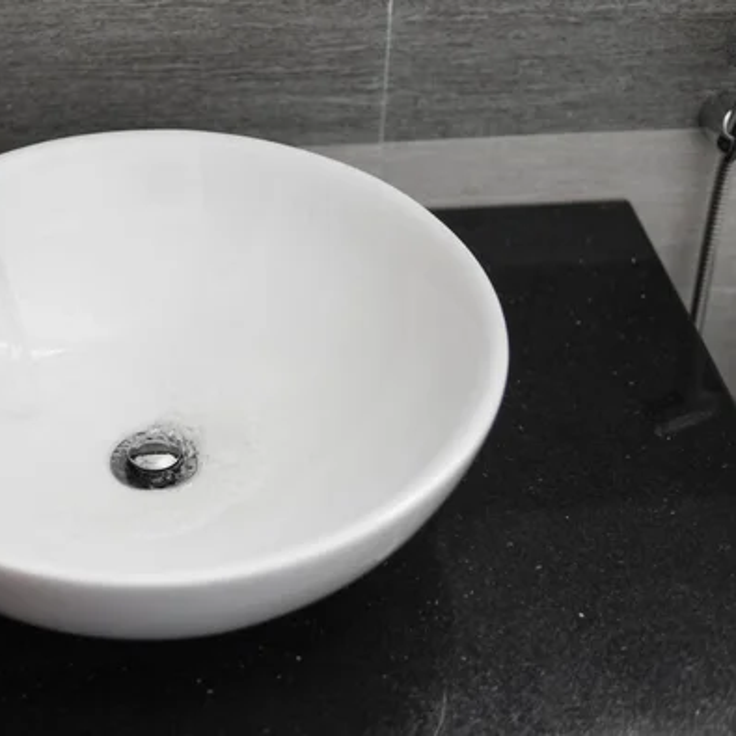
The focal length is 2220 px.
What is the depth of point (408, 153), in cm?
153.2
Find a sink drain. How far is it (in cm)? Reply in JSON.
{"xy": [155, 459], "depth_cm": 132.9}
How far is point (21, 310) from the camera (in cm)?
141.6
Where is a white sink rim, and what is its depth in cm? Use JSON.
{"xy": [228, 572], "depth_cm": 112.8}
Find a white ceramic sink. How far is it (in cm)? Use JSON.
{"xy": [135, 343], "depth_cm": 141.7}
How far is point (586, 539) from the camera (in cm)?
130.9
